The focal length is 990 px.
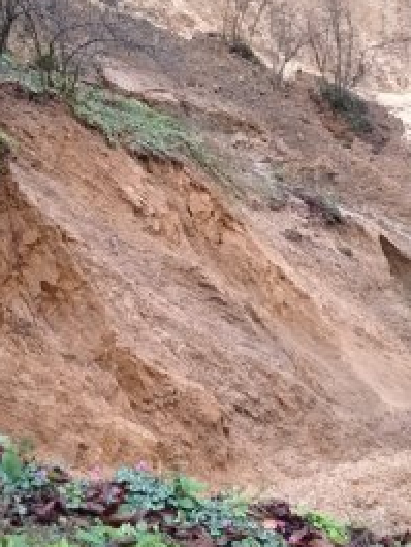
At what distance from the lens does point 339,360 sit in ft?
32.8

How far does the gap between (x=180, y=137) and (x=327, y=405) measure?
3.92 meters

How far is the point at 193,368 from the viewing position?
7752 mm

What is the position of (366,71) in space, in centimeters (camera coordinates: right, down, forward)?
(343, -431, 2086)

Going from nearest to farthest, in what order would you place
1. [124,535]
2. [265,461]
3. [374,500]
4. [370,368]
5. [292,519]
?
1. [124,535]
2. [292,519]
3. [374,500]
4. [265,461]
5. [370,368]

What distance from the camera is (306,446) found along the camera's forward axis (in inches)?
316

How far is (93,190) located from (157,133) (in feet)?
5.89

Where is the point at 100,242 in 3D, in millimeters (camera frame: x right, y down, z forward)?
(-876, -262, 8354)

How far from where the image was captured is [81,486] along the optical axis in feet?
13.6

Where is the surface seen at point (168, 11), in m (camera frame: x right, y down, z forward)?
(-0.74, -5.22, 19.65)

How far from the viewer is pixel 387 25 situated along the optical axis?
22674 millimetres

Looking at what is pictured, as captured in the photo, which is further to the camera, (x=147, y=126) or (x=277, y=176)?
(x=277, y=176)

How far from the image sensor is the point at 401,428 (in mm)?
9015

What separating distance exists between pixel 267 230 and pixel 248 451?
4.57 metres

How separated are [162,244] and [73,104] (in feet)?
5.86

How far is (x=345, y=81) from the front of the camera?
63.3ft

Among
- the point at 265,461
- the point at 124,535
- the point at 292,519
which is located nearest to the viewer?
the point at 124,535

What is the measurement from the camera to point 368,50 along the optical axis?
21458 millimetres

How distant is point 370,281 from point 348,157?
14.9 ft

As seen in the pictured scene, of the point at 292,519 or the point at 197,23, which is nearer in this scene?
the point at 292,519

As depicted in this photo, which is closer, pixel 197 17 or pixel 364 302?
pixel 364 302

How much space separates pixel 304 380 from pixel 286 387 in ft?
1.82

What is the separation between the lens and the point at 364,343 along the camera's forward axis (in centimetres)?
1066
